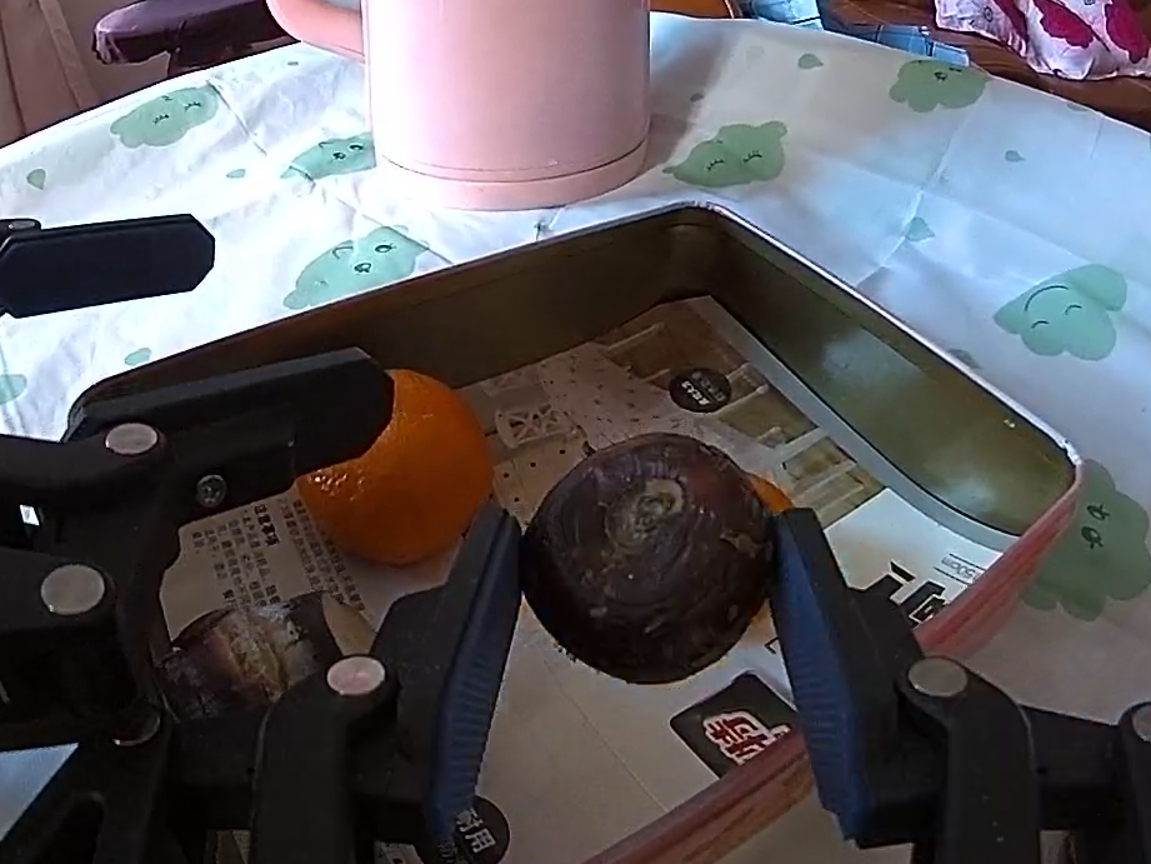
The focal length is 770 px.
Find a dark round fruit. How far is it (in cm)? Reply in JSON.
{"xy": [646, 578], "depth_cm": 10.5}
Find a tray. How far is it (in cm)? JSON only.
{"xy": [894, 365], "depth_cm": 19.6}
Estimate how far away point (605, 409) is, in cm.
22.6
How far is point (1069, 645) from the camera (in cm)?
16.1
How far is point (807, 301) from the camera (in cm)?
21.9
